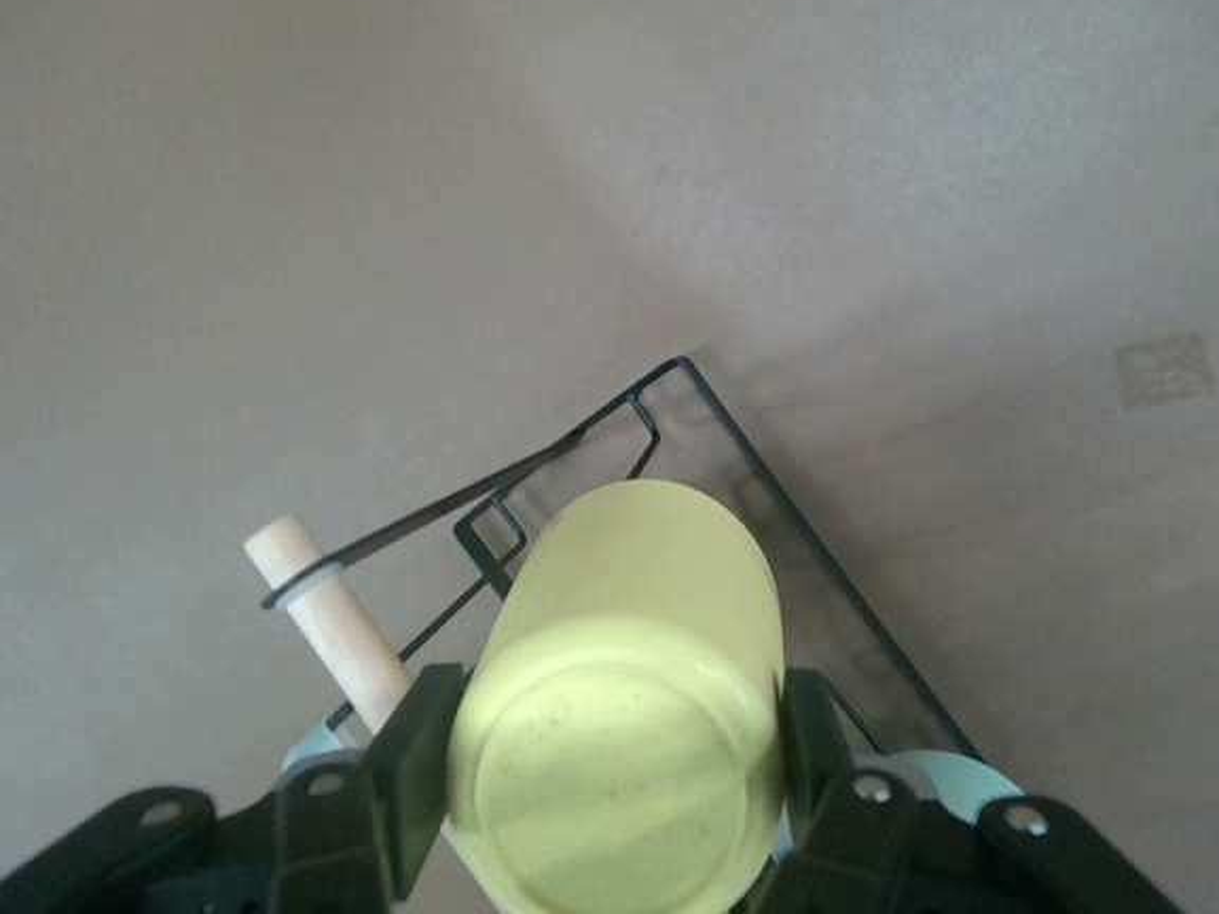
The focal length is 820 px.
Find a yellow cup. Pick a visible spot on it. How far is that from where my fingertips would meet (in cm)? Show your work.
Where the fingertips would meet: at (628, 707), depth ≈ 16.4 cm
Yellow cup: at (614, 754), depth ≈ 13.1 cm
Forward = object depth - fingertip depth = 13.1 - 16.4 = -3.3 cm
Right of the fingertips ≈ 0.0 cm
Down from the fingertips ≈ -0.4 cm
Total distance = √(forward² + right² + down²) = √((-3.3)² + 0.0² + (-0.4)²) = 3.3 cm
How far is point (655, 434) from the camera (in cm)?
33.7
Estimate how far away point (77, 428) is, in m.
0.409
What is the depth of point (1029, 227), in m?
0.296
